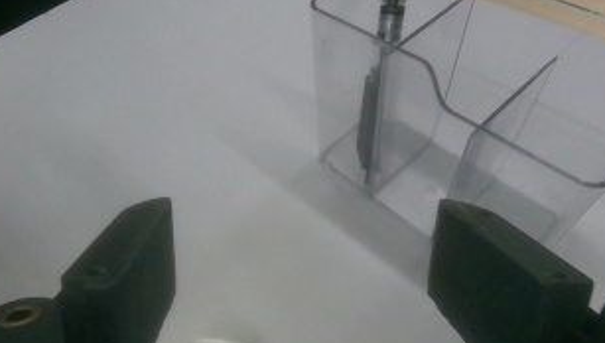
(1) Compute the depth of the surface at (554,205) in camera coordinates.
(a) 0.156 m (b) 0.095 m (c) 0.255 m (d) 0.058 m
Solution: a
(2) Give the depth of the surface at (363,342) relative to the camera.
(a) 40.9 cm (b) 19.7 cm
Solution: b
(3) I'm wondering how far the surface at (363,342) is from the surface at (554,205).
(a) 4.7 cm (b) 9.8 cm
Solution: b
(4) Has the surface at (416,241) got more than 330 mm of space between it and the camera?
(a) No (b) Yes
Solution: a
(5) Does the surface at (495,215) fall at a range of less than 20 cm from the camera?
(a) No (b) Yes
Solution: b
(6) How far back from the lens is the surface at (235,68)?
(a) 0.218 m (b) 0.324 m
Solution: b
